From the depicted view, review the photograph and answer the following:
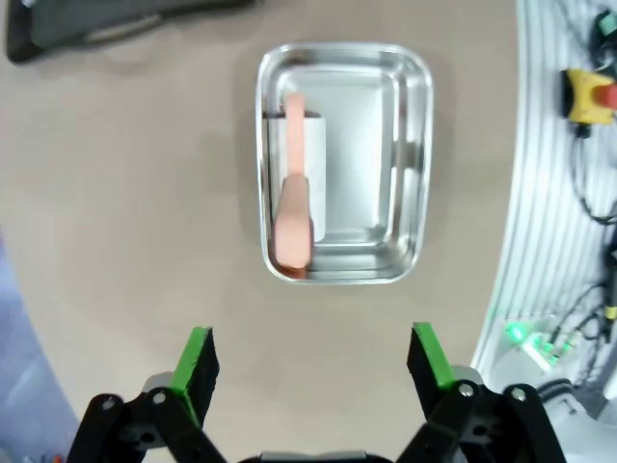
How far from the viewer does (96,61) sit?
262 millimetres

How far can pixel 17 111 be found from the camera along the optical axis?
0.891 feet

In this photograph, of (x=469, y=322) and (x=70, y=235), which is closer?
(x=70, y=235)

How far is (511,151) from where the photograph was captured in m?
0.299

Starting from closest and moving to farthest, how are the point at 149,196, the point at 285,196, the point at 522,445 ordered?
the point at 522,445 → the point at 285,196 → the point at 149,196

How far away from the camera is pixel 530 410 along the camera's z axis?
7.7 cm

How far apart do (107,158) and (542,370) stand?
2.305ft

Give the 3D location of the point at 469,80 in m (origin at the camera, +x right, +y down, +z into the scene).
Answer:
(0.150, -0.144, 0.276)

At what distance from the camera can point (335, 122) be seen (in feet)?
0.950

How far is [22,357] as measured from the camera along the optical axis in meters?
1.457

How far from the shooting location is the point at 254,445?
0.442m

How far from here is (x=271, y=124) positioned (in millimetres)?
242

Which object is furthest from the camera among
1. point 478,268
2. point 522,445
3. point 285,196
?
point 478,268

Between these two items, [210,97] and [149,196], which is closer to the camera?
[210,97]

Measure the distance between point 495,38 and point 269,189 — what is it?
10.11 inches

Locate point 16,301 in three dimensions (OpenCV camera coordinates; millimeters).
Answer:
(-1477, 327, 1324)

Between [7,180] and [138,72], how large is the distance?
216 mm

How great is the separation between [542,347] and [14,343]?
7.603 ft

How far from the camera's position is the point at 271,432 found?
431mm

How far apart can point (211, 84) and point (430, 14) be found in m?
0.205

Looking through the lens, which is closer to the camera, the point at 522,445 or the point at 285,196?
the point at 522,445

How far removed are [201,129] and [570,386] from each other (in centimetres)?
67.2

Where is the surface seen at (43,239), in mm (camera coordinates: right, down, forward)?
(-304, 3, 325)
